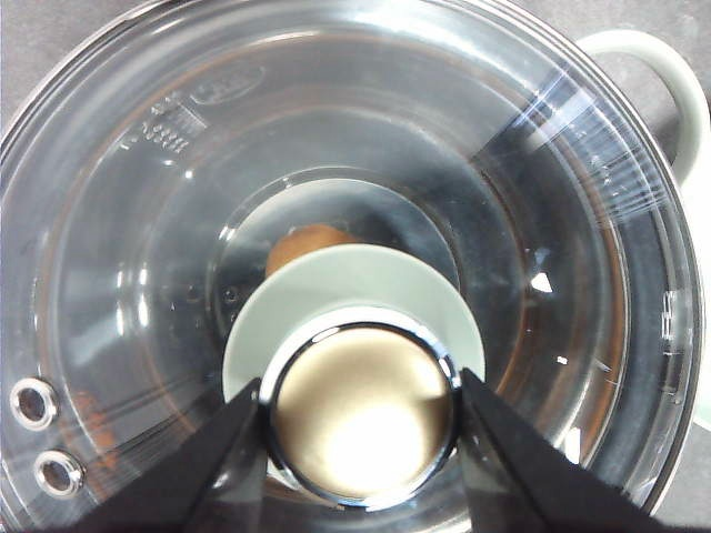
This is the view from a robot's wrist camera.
In camera coordinates, point (687, 350) has a depth of 17.9 cm.
In camera coordinates, the lid knob at (362, 411) has a depth of 10.7 cm.
In camera coordinates, the potato at (307, 242) has a depth of 23.1 cm.
In camera coordinates, point (256, 350) has a depth of 12.9 cm.
In camera coordinates, point (286, 113) has a depth of 22.5 cm.
In camera coordinates, point (477, 51) has a depth of 16.7 cm.
